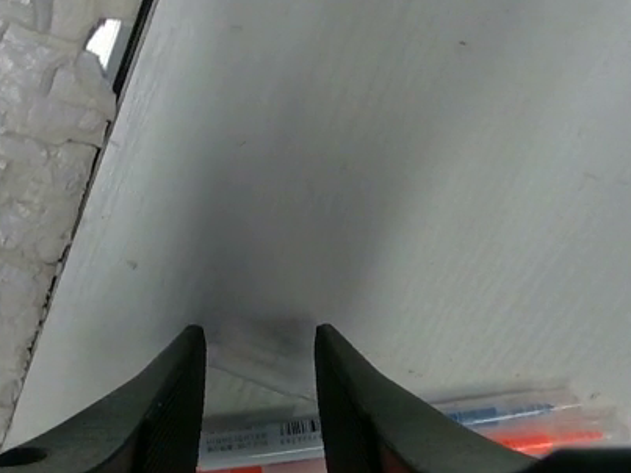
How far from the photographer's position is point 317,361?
0.141 m

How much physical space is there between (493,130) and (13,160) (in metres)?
0.106

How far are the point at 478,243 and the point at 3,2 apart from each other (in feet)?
0.380

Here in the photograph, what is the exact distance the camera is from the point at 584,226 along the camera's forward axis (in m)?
0.154

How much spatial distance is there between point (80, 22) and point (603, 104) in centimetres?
11.5

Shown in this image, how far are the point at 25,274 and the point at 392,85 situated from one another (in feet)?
0.300

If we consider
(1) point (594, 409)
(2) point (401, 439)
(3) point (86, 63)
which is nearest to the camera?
(2) point (401, 439)

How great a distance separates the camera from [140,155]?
5.25 inches

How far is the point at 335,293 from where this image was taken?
0.151 meters

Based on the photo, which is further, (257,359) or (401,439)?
(257,359)

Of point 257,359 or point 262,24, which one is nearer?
point 262,24

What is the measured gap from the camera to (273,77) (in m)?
0.132

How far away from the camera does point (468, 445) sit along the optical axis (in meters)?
0.078

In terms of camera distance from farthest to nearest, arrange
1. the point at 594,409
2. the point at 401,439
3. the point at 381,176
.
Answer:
the point at 594,409 → the point at 381,176 → the point at 401,439

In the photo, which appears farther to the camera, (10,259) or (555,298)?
(555,298)

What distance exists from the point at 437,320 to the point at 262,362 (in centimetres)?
4.5

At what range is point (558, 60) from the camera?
13.9 centimetres

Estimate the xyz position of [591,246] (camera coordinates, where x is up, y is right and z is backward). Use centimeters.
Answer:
(-0.3, 6.7, -15.6)

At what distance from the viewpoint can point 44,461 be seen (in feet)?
0.221

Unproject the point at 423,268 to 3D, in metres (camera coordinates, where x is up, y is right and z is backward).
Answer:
(-0.008, 0.026, -0.152)

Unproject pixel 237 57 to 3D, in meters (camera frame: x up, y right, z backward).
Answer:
(0.038, -0.017, -0.129)

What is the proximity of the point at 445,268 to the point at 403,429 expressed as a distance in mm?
74

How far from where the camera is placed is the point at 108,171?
133 millimetres
